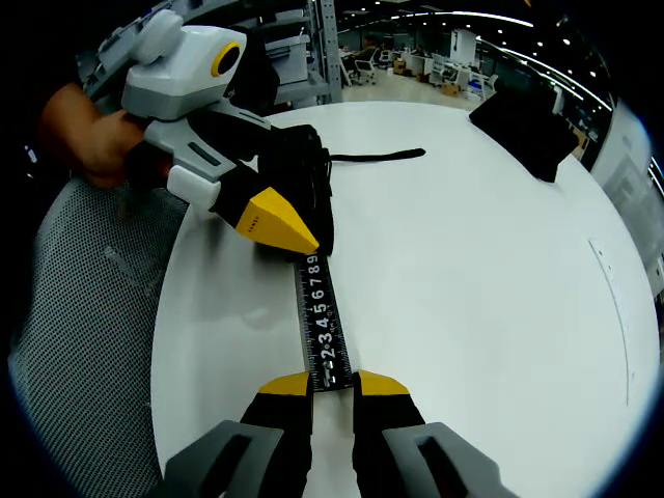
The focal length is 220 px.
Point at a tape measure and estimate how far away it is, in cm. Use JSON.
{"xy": [324, 342], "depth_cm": 11.3}
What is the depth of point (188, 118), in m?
0.108
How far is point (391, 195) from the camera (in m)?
0.210
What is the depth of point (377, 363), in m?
0.127
